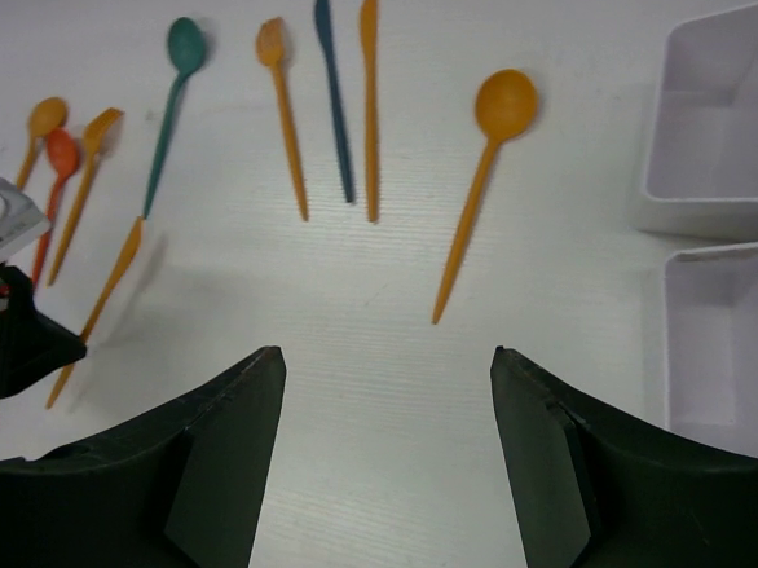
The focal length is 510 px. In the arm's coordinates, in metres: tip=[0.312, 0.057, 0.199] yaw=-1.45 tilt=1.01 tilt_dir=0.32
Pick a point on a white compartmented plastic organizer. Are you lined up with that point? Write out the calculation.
White compartmented plastic organizer: at (723, 177)
Where the gripper would land if it went straight down: (480, 354)
Error right in the image ≈ 0.146 m
Error up in the image ≈ 0.102 m
Image right, in the arm's axes = (cos(yaw), sin(yaw)) = (cos(-1.45), sin(-1.45)) = (0.121, -0.993)
Image up, in the arm's axes = (-sin(yaw), cos(yaw)) = (0.993, 0.121)
Move = error right * image right + error up * image up = 0.146 * (0.121, -0.993) + 0.102 * (0.993, 0.121) = (0.119, -0.133) m
Target = tip + move = (0.312, 0.057) + (0.119, -0.133) = (0.431, -0.076) m
Distance to move = sqrt(0.119^2 + (-0.133)^2) = 0.178 m
Lined up (within 0.02 m)? 0.178 >= 0.02, so no
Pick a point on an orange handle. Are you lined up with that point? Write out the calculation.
Orange handle: at (474, 198)
Where the gripper would land if it went straight down: (480, 354)
Error right in the image ≈ 0.000 m
Error up in the image ≈ 0.105 m
Image right, in the arm's axes = (cos(yaw), sin(yaw)) = (cos(-1.45), sin(-1.45)) = (0.121, -0.993)
Image up, in the arm's axes = (-sin(yaw), cos(yaw)) = (0.993, 0.121)
Move = error right * image right + error up * image up = 0.000 * (0.121, -0.993) + 0.105 * (0.993, 0.121) = (0.104, 0.013) m
Target = tip + move = (0.312, 0.057) + (0.104, 0.013) = (0.416, 0.070) m
Distance to move = sqrt(0.104^2 + 0.013^2) = 0.105 m
Lined up (within 0.02 m)? 0.105 >= 0.02, so no
